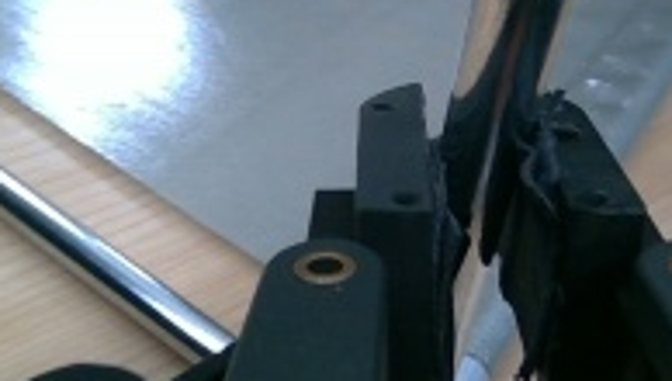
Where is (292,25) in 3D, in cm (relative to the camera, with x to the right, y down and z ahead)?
(-1.4, -5.7, 25.7)

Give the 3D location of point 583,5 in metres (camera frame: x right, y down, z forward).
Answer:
(0.096, -0.071, 0.280)

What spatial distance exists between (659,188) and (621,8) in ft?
0.320

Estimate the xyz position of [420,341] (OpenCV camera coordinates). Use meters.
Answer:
(0.009, 0.016, 0.083)

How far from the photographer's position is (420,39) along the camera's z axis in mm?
256

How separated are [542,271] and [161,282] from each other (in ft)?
0.387

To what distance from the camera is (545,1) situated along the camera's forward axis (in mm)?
80

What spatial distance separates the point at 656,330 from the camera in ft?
0.226

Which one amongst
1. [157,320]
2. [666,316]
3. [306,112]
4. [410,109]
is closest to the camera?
[666,316]

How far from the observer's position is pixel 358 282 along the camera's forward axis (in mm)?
73

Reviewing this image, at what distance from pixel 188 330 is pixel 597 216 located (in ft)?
0.381

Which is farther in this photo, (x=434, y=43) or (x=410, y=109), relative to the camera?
(x=434, y=43)

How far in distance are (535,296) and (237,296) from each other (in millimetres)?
106

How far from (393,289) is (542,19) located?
3.4cm

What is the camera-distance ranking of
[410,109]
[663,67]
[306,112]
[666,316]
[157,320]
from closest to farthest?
[666,316]
[410,109]
[157,320]
[306,112]
[663,67]

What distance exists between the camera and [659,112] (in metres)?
0.237

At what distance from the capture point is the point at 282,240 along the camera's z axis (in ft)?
0.632

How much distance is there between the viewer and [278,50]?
0.247 m

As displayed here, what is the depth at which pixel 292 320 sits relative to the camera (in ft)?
0.223

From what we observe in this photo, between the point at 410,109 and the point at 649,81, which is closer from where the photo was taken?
the point at 410,109

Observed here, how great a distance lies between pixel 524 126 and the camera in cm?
9.0

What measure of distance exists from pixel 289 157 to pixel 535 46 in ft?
0.444

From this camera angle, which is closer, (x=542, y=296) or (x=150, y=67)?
(x=542, y=296)
